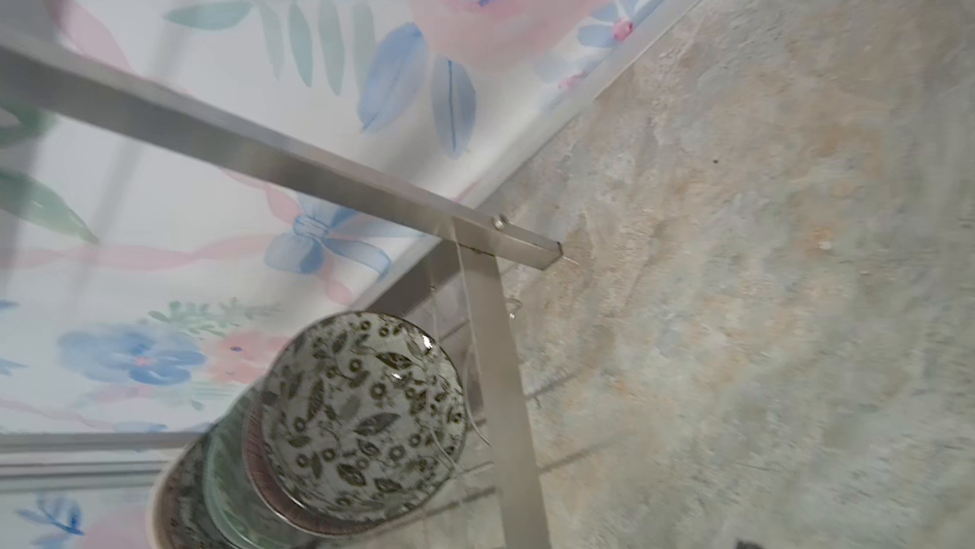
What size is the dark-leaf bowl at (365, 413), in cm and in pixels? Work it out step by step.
Physical size ≈ 11.7 cm
Edge pixels: (282, 352), (429, 500)
Size in pixels = √((429 - 282)² + (500 - 352)²) = 209 px
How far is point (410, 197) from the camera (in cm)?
24.0
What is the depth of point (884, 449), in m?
0.18
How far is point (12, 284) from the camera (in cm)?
42.7
